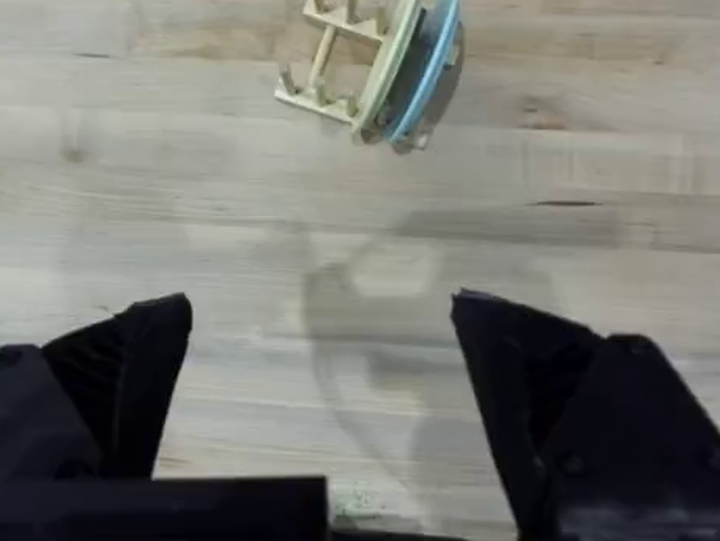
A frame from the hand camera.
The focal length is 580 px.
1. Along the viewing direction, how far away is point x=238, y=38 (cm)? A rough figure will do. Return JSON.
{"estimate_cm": 47}
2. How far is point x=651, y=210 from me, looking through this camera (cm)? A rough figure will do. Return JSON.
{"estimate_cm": 47}
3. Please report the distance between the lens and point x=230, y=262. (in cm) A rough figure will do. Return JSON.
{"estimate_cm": 47}
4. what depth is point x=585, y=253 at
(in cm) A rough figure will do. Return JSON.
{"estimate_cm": 47}
